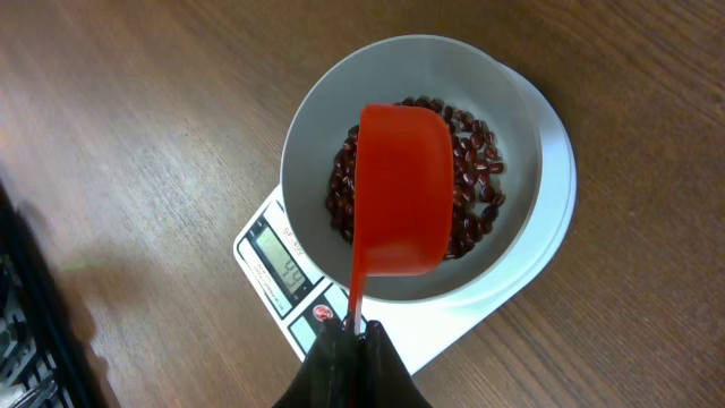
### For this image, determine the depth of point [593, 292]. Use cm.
20.2 centimeters.

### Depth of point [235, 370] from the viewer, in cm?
29.1 centimeters.

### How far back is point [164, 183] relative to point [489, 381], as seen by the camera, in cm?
12.6 centimeters.

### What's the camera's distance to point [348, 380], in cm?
7.3 centimeters.

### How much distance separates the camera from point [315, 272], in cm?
24.8 centimeters.

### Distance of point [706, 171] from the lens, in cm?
18.9 centimeters.

